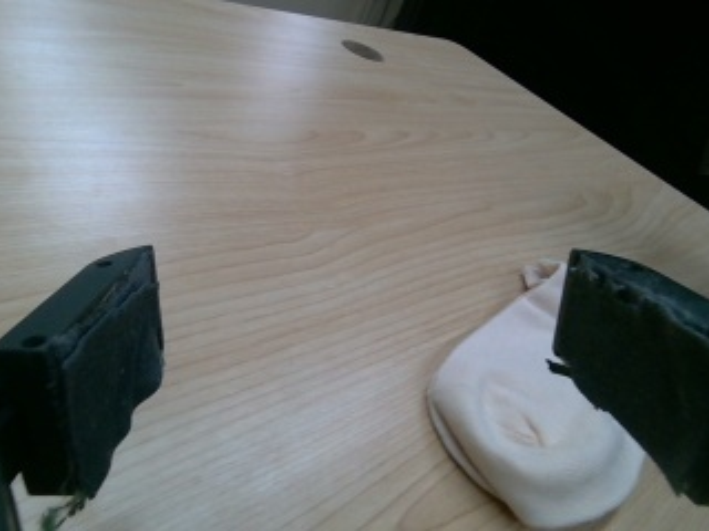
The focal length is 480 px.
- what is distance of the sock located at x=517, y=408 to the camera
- 19.3 cm
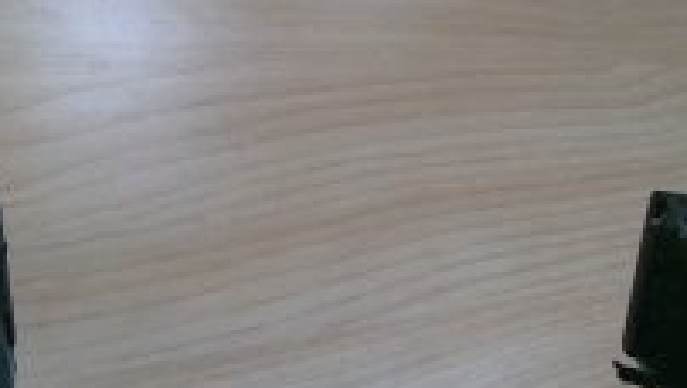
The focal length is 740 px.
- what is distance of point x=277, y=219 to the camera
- 17.3 cm
